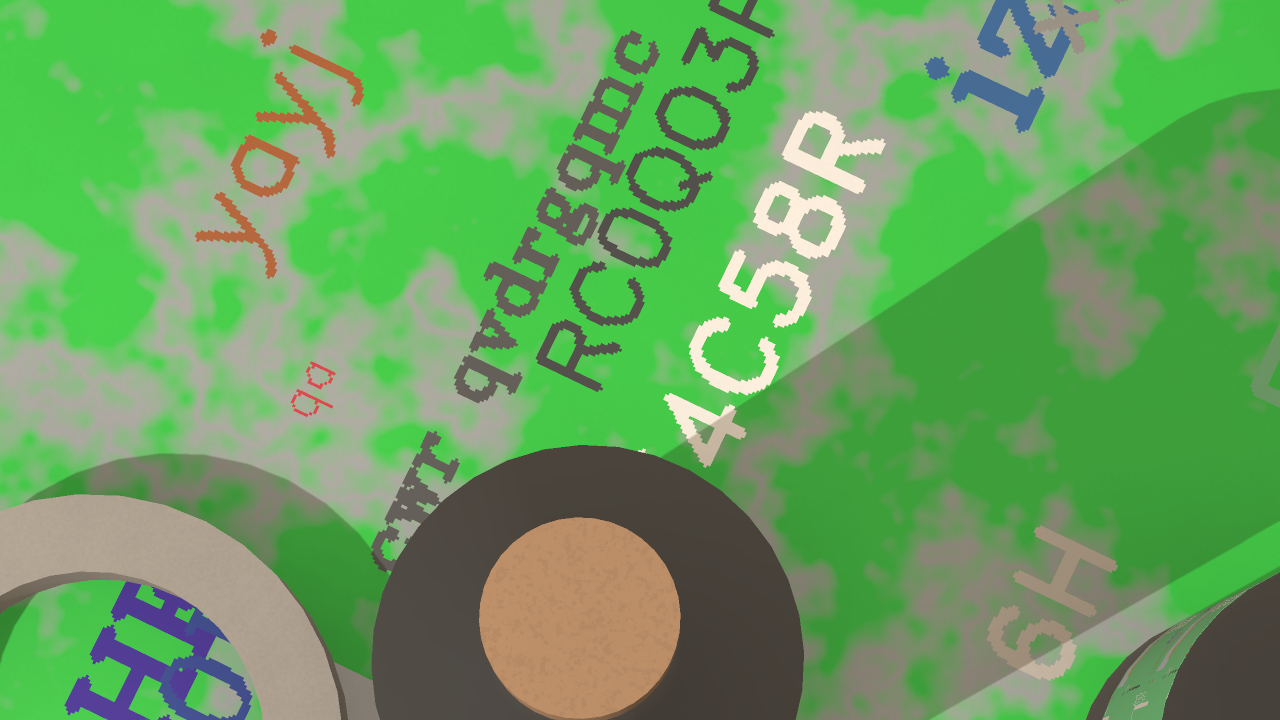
Seen from the camera, the bottle at (587, 600) lies at a depth of 0.638m.
The bottle at (587, 600) and the point at (830, 382) sit about 0.313m from each other.
Measured from the camera, the point at (1112, 699) is 0.891m away.
Of the point at (457, 517) and the point at (375, 600), the lower depth value goes to the point at (457, 517).
Comparing the point at (782, 597) with the point at (830, 382), the object at greater depth is the point at (830, 382).
